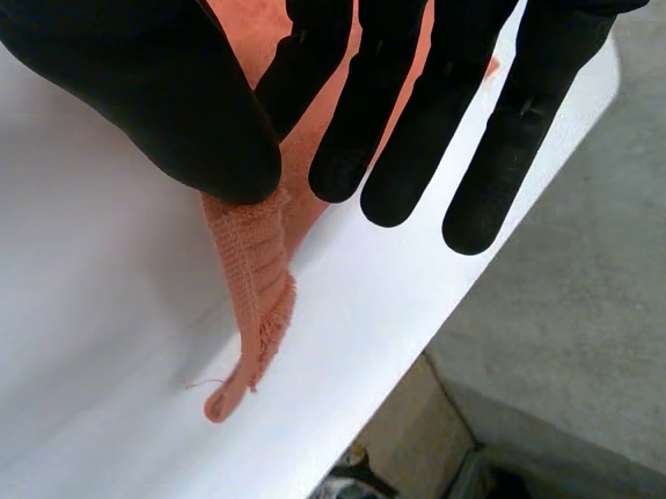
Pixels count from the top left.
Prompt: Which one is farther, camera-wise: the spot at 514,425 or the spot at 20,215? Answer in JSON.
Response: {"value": "spot at 514,425"}

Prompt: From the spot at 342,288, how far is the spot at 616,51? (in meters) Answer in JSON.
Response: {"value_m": 0.591}

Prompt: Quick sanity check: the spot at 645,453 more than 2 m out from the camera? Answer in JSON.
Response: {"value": false}

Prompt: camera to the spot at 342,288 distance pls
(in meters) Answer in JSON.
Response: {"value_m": 0.287}

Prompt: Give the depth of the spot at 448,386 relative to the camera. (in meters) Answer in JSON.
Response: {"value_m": 1.412}

